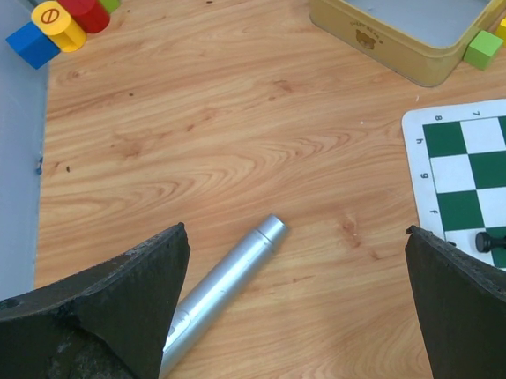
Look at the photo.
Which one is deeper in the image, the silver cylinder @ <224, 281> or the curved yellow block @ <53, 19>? Between the silver cylinder @ <224, 281> and the curved yellow block @ <53, 19>, the one that lies farther from the camera is the curved yellow block.
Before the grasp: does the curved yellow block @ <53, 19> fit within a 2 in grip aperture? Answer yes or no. Yes.
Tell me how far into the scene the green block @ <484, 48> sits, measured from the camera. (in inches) Along the camera's viewing axis, the green block @ <484, 48> is 15.0 in out.
